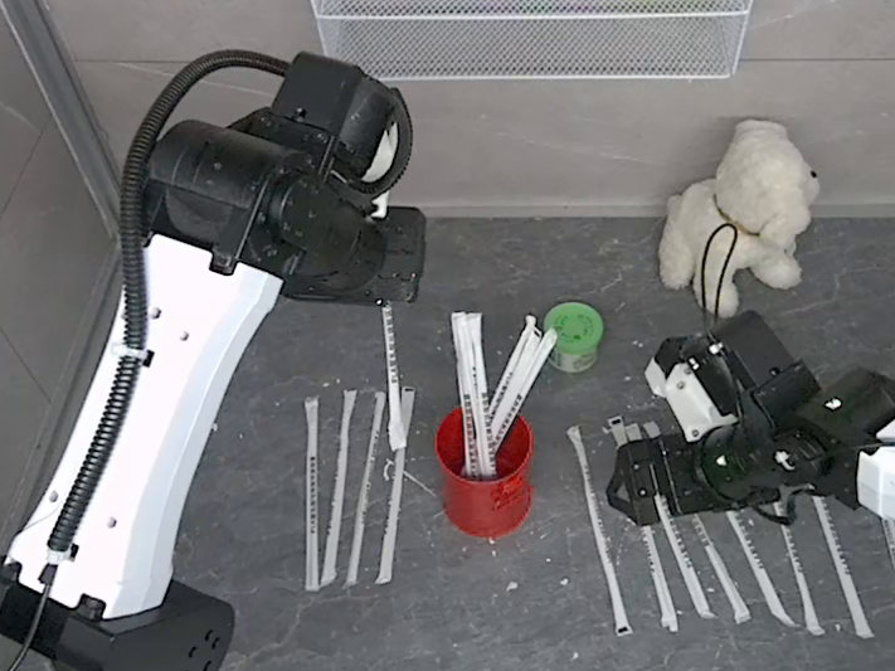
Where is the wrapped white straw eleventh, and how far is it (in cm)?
(345, 436), 100.8 cm
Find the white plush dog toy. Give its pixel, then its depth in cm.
(760, 191), 99.3 cm
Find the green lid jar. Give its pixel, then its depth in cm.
(579, 326), 105.1 cm
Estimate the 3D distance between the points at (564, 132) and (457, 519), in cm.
50.7
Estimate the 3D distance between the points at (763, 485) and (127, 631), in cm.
45.0
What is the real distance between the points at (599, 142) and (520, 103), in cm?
11.9
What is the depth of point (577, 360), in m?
1.053
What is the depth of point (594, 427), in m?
1.026
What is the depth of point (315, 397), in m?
1.051
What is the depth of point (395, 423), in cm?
76.7
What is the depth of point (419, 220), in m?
0.620
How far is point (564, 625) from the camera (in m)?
0.885
